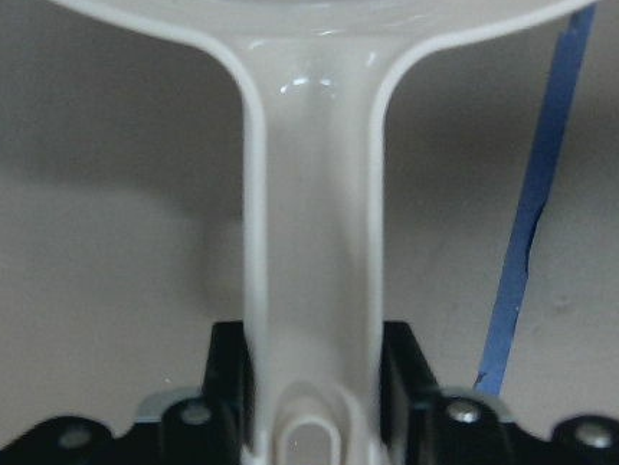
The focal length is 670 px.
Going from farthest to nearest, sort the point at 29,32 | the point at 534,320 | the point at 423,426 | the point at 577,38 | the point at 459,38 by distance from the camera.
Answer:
the point at 534,320
the point at 577,38
the point at 29,32
the point at 459,38
the point at 423,426

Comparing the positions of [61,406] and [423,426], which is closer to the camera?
[423,426]

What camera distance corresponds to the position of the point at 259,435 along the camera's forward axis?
0.145 meters

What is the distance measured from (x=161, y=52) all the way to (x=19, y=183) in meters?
0.064

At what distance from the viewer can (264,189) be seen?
14.9 cm

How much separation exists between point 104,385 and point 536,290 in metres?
0.159

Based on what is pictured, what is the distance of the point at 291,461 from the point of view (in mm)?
182

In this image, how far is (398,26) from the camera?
168 millimetres

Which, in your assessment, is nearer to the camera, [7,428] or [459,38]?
[459,38]

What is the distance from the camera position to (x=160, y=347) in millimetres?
234

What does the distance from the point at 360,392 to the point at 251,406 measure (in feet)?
0.081

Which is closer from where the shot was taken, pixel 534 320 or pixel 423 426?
pixel 423 426

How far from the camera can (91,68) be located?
0.209 m

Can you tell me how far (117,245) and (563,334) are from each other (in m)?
0.164

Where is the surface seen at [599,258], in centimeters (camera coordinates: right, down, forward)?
(10.3, 0.9, 24.7)

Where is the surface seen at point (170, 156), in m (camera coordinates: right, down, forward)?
(-0.046, -0.025, 0.219)

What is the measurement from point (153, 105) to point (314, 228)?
0.089m

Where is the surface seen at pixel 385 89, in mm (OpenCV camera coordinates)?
(17, -31, 148)

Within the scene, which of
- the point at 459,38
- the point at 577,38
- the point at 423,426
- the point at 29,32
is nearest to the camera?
the point at 423,426

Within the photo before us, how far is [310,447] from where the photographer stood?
7.28 inches

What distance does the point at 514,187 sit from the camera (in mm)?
236

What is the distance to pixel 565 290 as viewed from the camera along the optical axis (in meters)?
0.248

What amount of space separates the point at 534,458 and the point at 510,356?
148 millimetres
